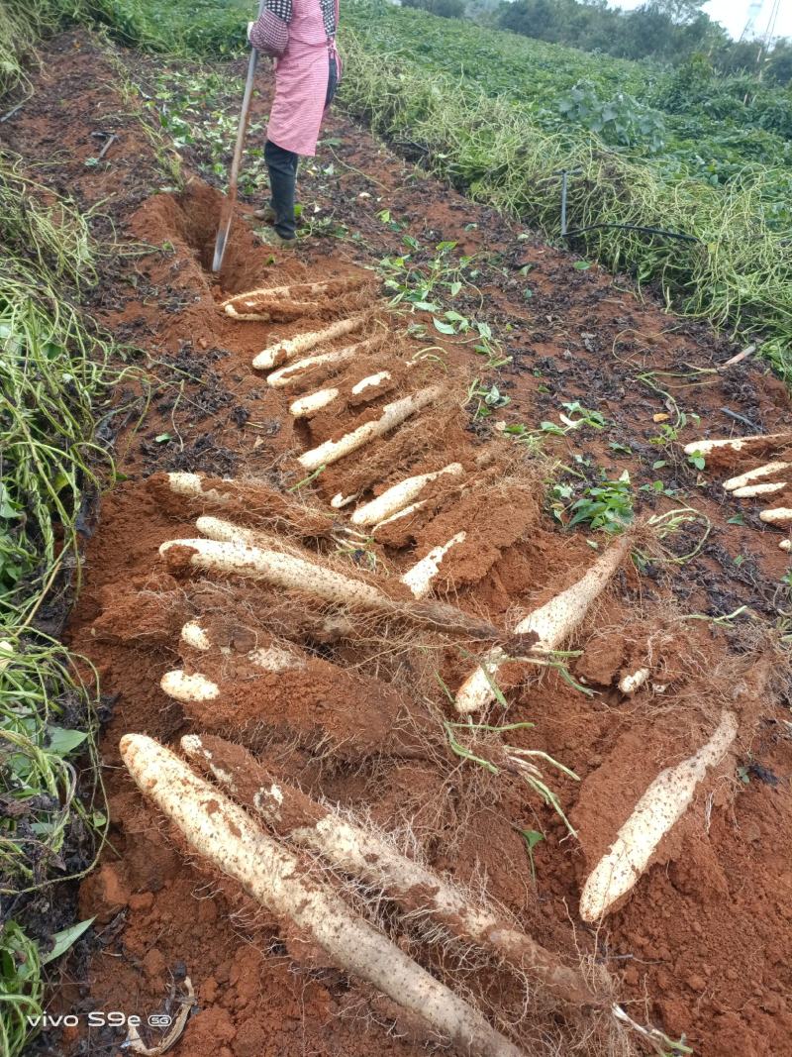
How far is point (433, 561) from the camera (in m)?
2.398
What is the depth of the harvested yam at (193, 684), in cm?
192.0
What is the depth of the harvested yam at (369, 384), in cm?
332.2
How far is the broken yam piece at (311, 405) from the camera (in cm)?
319.1
